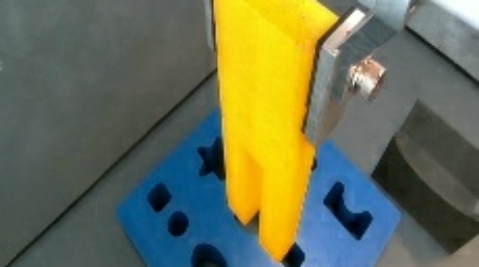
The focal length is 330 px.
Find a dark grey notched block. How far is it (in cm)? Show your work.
Location: (440, 176)
Edges: (406, 211), (472, 145)
Size in the image = √((472 − 406)² + (211 − 145)²) = 93 px
Physical size ≈ 11.4 cm
Depth = focal length × physical size ÷ size in the image = 330 × 11.4 ÷ 93 = 40.5 cm
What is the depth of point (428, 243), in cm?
40.1
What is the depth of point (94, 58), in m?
0.399
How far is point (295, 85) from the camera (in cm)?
12.4
